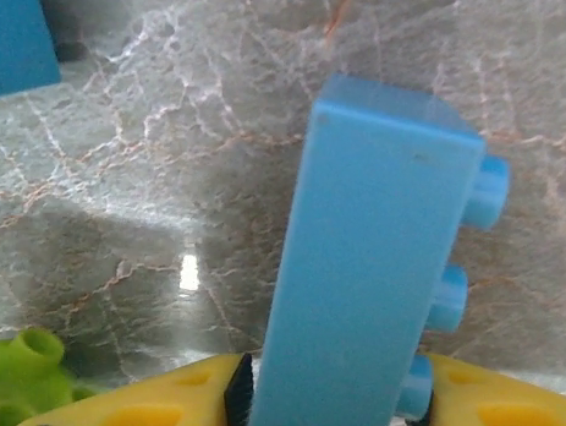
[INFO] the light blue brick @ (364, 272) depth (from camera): 6.1 cm
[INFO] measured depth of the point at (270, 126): 8.4 cm
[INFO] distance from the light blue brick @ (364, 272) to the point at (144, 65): 5.3 cm
